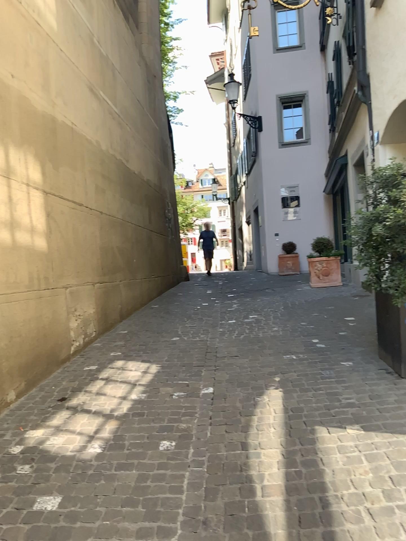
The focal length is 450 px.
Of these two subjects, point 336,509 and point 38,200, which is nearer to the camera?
point 336,509

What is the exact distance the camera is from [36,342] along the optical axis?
3.79 meters

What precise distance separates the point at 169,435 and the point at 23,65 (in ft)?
10.9

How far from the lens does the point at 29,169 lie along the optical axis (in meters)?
3.91

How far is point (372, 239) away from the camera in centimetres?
348

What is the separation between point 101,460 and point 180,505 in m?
0.60

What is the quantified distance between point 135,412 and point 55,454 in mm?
659

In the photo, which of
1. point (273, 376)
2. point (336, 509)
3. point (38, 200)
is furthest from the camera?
point (38, 200)

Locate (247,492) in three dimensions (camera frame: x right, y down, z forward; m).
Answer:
(0.20, 1.05, 2.12)

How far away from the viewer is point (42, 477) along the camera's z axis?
234 cm

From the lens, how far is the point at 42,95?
4.31 metres

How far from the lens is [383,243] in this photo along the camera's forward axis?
11.1 ft

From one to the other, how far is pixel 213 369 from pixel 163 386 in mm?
544

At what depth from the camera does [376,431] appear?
2.57 m

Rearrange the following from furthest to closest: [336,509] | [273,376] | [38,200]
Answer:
[38,200], [273,376], [336,509]

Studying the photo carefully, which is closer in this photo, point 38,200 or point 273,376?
point 273,376

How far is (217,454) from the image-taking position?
2496 mm

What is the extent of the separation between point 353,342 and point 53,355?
284 centimetres

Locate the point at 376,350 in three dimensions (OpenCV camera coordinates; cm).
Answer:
(155, 74, 408)

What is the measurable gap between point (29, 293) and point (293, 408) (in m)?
2.28

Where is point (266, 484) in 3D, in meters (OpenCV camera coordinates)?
(0.30, 1.03, 2.17)

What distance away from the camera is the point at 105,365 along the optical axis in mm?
4141
